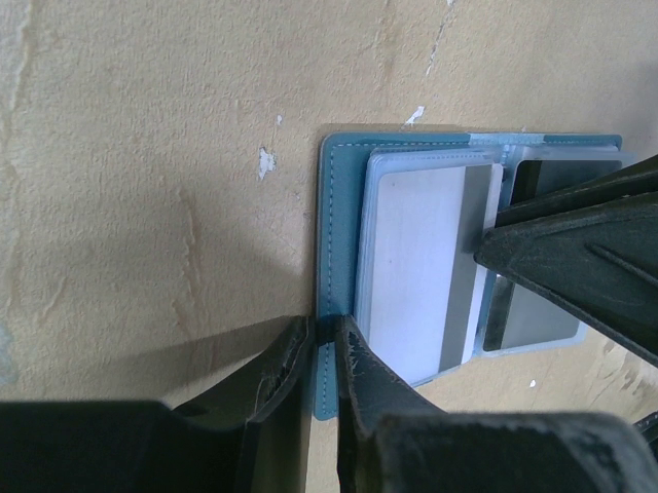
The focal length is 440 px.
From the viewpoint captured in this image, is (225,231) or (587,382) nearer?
(225,231)

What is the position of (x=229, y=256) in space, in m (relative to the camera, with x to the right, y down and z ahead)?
(-0.029, 0.003, 0.131)

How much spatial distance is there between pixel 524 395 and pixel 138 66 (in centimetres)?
25.2

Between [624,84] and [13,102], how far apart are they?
0.232 m

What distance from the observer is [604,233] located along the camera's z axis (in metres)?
0.140

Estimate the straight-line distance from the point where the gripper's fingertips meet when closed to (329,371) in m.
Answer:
0.025

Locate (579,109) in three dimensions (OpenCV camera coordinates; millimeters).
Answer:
(110, -60, 188)

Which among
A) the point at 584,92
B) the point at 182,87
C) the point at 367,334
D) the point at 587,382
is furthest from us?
the point at 587,382

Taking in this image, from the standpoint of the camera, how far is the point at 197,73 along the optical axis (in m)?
0.111

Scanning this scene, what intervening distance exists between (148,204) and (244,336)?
0.170ft

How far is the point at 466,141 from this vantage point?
159 mm

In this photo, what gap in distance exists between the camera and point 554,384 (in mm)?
266

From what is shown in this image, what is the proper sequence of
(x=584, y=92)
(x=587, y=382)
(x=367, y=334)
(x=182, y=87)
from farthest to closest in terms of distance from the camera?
(x=587, y=382) → (x=584, y=92) → (x=367, y=334) → (x=182, y=87)

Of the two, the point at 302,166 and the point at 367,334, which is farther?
the point at 367,334

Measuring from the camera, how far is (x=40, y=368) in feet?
0.381

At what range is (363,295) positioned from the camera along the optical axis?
15.2cm

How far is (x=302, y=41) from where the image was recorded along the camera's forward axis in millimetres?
121

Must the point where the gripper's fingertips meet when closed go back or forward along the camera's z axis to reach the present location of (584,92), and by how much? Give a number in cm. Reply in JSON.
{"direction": "forward", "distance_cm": 3.8}

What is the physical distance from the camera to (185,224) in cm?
12.2

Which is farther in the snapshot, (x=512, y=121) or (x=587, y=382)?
(x=587, y=382)

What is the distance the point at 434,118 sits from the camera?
0.151 metres

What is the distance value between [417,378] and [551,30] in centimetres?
14.5

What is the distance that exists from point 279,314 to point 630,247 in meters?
0.117

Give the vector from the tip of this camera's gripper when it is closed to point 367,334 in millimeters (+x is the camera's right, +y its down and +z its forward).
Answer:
(15, 5, 10)

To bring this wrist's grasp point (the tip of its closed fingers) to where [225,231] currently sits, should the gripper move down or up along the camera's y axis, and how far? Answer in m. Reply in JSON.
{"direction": "up", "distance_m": 0.031}

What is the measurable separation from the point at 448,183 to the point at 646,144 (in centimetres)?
14.9

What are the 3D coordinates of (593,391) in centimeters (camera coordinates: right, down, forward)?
(18.7, 10.3, 30.1)
